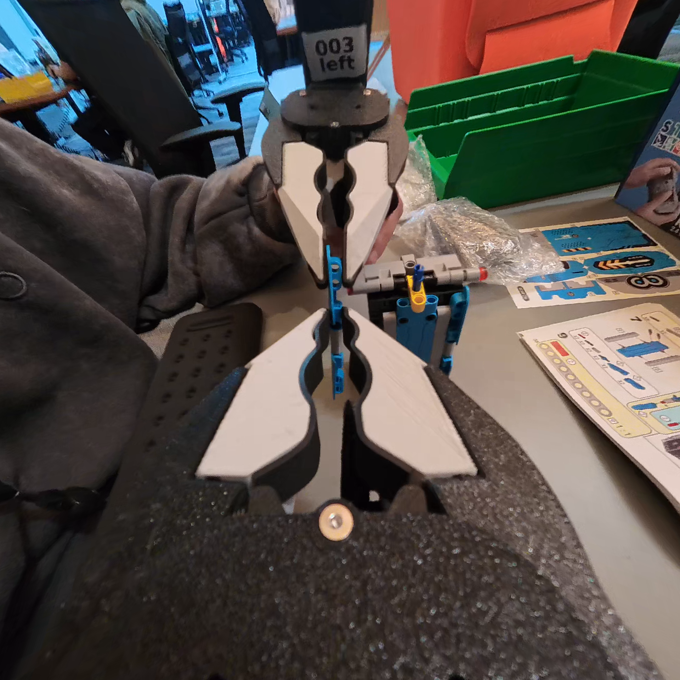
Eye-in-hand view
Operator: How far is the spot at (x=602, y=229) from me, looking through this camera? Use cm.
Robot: I'd estimate 33.3 centimeters.
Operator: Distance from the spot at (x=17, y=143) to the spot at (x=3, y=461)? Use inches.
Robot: 10.0 inches
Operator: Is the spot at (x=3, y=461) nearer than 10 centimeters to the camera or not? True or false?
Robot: false
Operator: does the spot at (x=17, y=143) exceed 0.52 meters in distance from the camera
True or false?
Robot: false
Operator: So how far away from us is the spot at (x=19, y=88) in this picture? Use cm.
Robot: Approximately 204.7 centimeters.
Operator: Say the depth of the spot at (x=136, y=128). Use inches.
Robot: It's 33.7 inches away.
